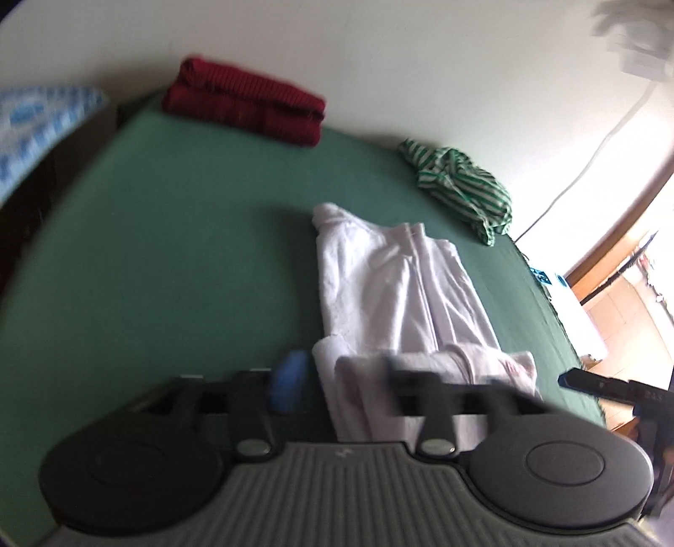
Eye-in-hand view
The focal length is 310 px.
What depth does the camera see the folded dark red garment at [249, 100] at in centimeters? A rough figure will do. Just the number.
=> 40
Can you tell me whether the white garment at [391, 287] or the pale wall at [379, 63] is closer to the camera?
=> white garment
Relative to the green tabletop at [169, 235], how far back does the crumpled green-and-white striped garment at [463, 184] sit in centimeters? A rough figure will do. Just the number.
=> 37
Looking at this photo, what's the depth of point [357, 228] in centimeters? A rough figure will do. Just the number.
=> 35
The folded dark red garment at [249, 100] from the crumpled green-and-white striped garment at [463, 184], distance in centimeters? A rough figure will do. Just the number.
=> 45
